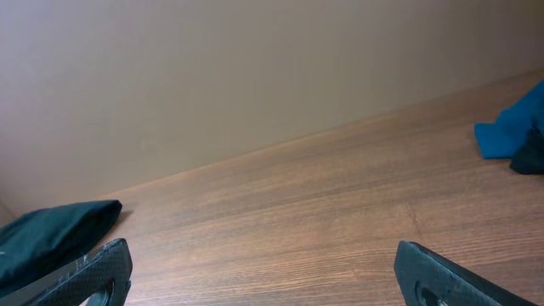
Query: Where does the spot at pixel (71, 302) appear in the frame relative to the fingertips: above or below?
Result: below
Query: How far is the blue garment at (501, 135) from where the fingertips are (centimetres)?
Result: approx. 42.6cm
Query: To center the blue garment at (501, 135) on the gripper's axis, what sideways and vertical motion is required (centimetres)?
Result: right by 31.6cm, down by 6.3cm
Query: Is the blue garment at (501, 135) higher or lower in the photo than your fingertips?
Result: higher
